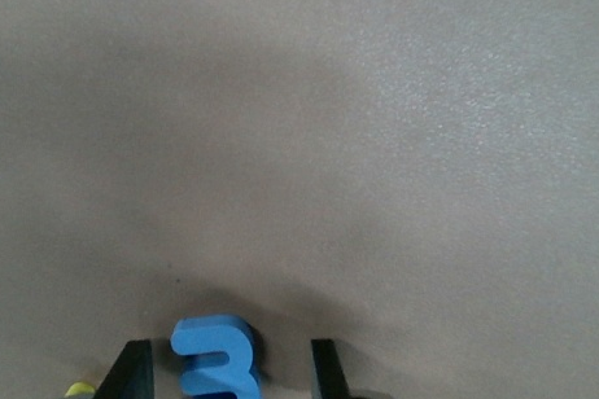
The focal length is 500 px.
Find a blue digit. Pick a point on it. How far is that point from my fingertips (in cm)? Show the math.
Where the fingertips would meet: pixel (230, 363), depth ~ 16.4 cm
Blue digit: pixel (222, 382), depth ~ 15.3 cm
Ahead = object depth - fingertip depth = 15.3 - 16.4 = -1.1 cm
Right of the fingertips ~ -0.2 cm
Down from the fingertips ~ 0.2 cm
Straight-line distance = sqrt(ahead**2 + right**2 + down**2) = sqrt((-1.1)**2 + (-0.2)**2 + 0.2**2) = 1.1 cm
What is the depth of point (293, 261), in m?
0.153
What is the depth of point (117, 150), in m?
0.148
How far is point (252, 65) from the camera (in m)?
0.142
